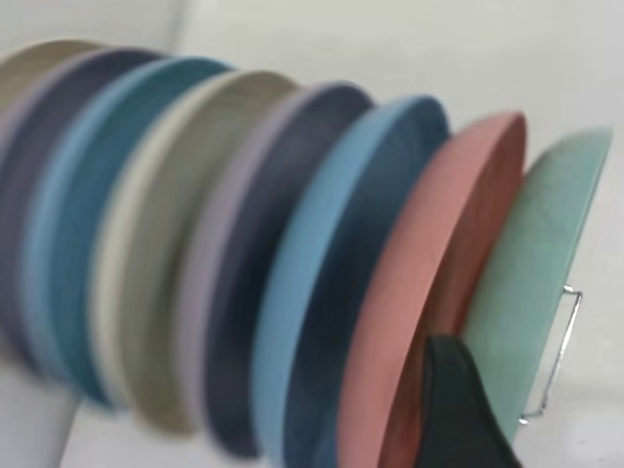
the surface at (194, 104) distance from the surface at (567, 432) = 284 millimeters.
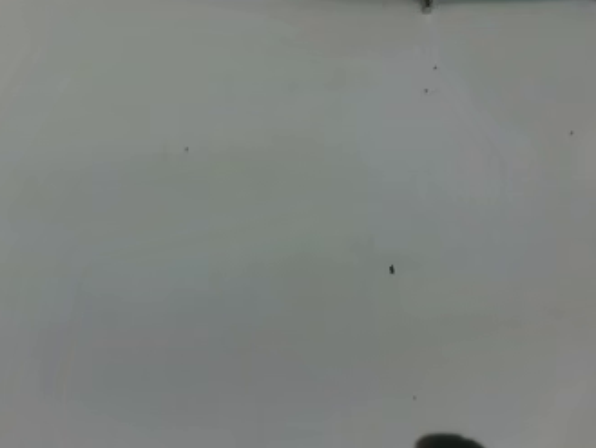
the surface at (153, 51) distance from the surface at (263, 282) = 133 millimeters.
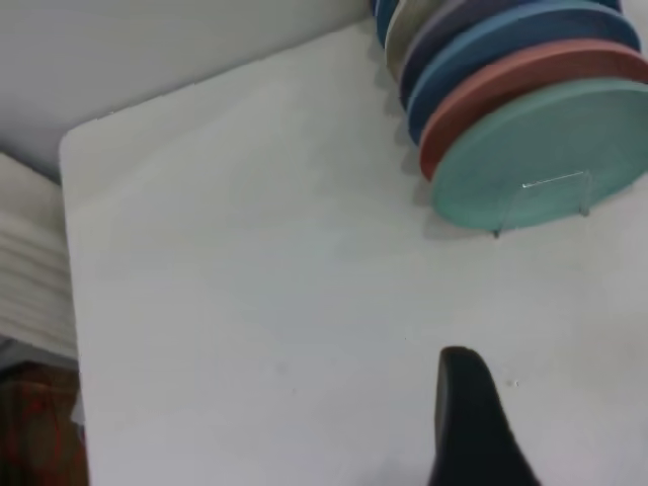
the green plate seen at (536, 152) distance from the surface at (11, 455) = 1566 millimeters.
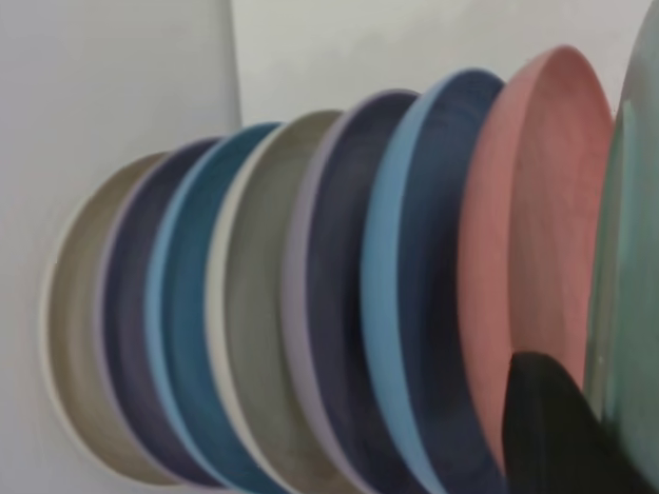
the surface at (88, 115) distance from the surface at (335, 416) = 310 millimeters.
